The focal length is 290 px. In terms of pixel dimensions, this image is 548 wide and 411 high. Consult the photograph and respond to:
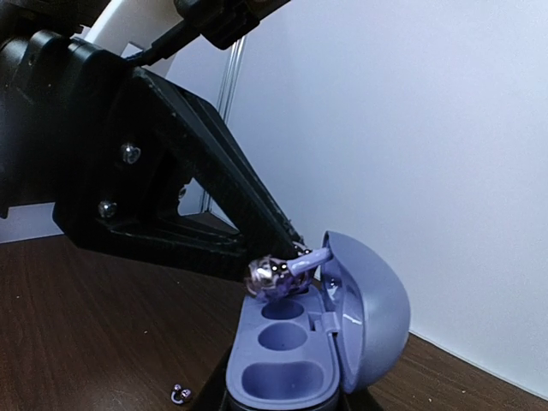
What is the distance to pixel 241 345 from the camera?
6.9cm

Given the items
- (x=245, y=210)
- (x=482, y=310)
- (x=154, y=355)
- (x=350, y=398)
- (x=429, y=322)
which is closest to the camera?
(x=350, y=398)

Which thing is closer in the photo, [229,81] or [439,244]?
[439,244]

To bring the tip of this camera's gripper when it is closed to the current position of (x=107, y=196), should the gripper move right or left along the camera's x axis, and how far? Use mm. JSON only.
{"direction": "left", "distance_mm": 59}

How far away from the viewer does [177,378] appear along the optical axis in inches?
13.03

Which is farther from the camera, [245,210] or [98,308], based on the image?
[98,308]

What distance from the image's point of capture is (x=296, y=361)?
61 millimetres

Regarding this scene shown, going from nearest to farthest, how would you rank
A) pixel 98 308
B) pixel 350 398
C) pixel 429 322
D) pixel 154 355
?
pixel 350 398 < pixel 154 355 < pixel 98 308 < pixel 429 322

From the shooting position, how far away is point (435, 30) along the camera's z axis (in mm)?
470

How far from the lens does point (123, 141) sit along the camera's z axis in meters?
0.08

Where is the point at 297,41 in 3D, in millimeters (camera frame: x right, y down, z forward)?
(51, -426, 683)

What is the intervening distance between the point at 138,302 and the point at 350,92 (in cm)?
61.1

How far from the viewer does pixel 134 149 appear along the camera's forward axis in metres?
0.08

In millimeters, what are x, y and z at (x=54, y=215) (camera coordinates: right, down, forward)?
(-81, 4, 84)

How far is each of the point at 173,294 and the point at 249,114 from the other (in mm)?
536

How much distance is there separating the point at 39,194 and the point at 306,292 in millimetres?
98

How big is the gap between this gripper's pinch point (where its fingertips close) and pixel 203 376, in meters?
0.33

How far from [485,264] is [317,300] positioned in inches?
21.51

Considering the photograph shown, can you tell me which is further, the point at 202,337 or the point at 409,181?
the point at 409,181

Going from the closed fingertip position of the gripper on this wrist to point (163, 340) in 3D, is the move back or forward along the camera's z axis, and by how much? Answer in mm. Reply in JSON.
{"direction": "forward", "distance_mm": 296}

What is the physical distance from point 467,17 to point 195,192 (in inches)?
34.78

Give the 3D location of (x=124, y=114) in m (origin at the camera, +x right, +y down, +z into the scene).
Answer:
(-0.047, -0.027, 0.077)

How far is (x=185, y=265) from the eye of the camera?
0.09 m

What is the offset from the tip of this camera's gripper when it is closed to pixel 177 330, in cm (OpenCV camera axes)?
(-16.3, 14.9, 32.5)

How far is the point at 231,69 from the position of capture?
0.82m

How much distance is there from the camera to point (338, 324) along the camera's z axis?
0.07 metres

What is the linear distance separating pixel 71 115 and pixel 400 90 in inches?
23.89
